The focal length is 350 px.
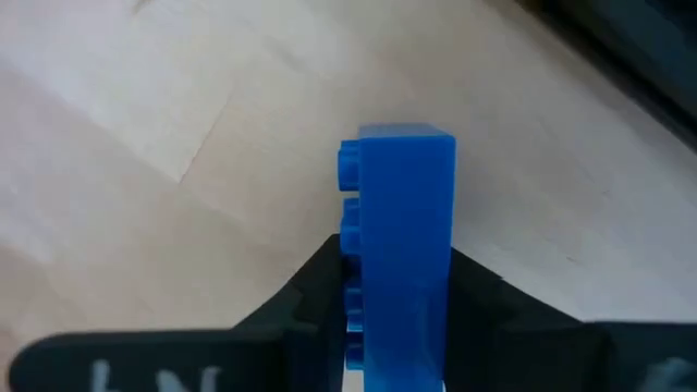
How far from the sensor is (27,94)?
116 millimetres

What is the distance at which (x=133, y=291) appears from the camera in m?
0.132

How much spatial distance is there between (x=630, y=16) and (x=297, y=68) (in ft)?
0.293

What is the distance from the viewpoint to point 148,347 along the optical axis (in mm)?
34

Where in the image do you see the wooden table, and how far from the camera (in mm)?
(130, 142), 117 mm

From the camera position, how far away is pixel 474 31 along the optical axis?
0.100 meters

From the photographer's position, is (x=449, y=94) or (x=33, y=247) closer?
(x=449, y=94)

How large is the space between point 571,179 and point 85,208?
0.165 m

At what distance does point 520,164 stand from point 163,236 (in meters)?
0.123

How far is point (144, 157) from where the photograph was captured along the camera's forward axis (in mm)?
118

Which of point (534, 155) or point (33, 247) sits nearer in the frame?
point (534, 155)

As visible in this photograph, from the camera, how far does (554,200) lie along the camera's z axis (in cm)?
11.0

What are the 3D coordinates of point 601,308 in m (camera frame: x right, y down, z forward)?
(0.085, 0.039, 0.118)

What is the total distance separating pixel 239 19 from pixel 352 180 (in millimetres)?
65

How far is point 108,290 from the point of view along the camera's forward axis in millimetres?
133

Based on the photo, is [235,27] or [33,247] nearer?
[235,27]

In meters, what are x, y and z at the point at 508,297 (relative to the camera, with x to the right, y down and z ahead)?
(0.030, 0.020, 0.066)

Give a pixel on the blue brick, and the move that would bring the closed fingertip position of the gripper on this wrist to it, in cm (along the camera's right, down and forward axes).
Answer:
[398,245], offset (0.0, -0.7, -3.3)

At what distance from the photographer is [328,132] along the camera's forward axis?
0.111 meters
